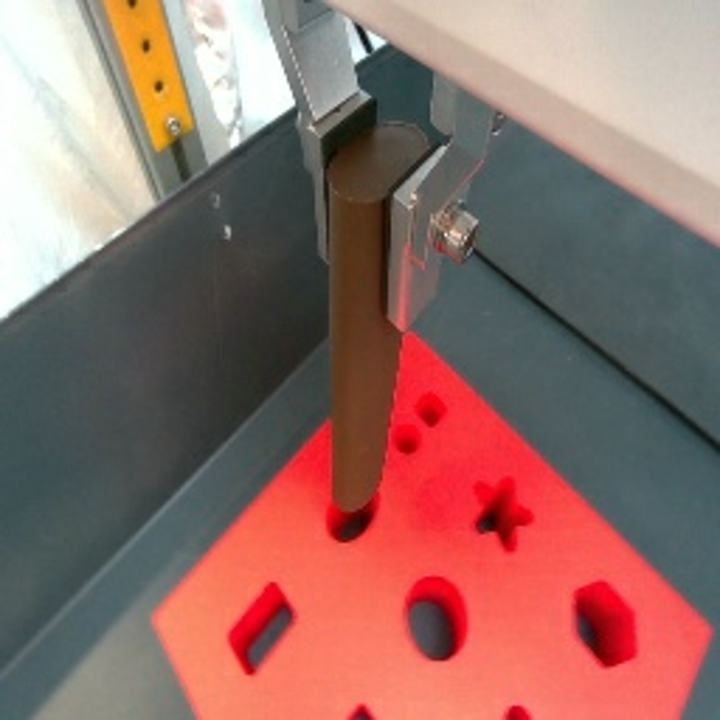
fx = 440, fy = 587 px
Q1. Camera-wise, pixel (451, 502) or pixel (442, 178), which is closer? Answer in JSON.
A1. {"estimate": "pixel (442, 178)"}

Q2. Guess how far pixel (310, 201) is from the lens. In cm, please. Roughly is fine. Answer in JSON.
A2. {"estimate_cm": 34}

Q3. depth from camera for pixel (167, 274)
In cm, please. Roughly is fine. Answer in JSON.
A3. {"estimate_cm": 29}

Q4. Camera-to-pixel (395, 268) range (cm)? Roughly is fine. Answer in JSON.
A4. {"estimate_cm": 12}

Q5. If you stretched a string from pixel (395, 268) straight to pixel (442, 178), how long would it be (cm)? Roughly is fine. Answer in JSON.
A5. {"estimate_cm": 2}

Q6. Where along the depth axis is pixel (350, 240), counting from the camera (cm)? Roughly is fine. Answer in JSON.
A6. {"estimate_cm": 12}

